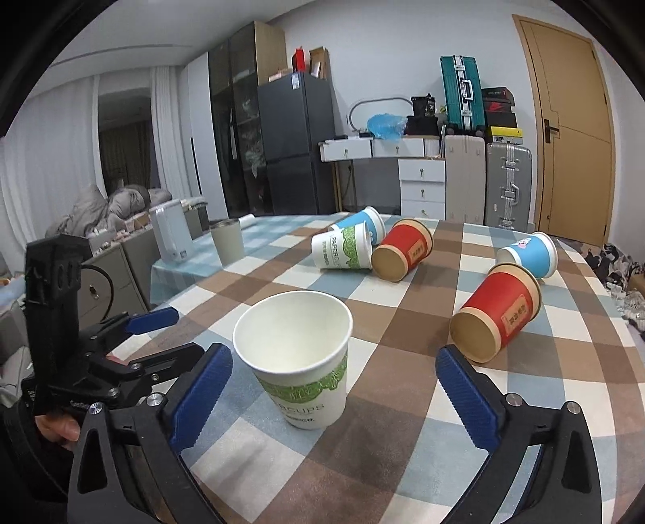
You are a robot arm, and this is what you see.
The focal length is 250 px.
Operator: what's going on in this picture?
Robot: two grippers with blue pads reach over a checked table holding several paper cups, some lying on their sides, in a room with suitcases, drawers, a dark fridge and a wooden door behind.
Operator: Is distance camera to the white appliance at (169, 238) smaller than 110 centimeters? (yes/no)
Robot: yes
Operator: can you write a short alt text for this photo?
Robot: paper cups scattered on a checkered tablecloth, with black and blue gripper jaws in the foreground.
Operator: Estimate depth: pixel (189, 350).
Robot: around 12.1 centimeters
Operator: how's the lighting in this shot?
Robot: bright and fairly even
Operator: What's the as-the-crow-flies distance from the white appliance at (169, 238) to pixel (458, 338)?
Robot: around 97.9 centimeters
Operator: How far is pixel (215, 202) away from pixel (334, 360)?
Robot: around 416.1 centimeters
